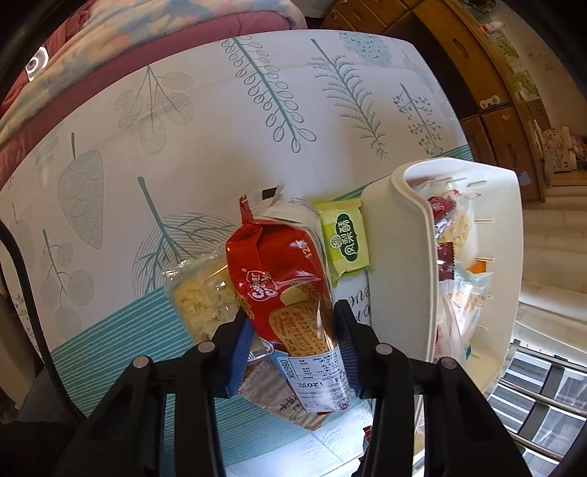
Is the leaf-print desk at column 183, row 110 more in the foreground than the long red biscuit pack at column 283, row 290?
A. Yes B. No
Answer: B. No
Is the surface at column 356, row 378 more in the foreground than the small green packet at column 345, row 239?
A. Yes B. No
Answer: A. Yes
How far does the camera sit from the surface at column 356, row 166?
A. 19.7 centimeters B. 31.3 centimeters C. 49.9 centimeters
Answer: A. 19.7 centimeters
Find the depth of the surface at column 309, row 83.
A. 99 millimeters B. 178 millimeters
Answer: B. 178 millimeters
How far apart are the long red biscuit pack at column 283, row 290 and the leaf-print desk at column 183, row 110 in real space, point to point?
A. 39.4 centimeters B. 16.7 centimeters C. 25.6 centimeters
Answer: B. 16.7 centimeters
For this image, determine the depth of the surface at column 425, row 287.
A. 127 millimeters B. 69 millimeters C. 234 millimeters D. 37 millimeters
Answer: A. 127 millimeters
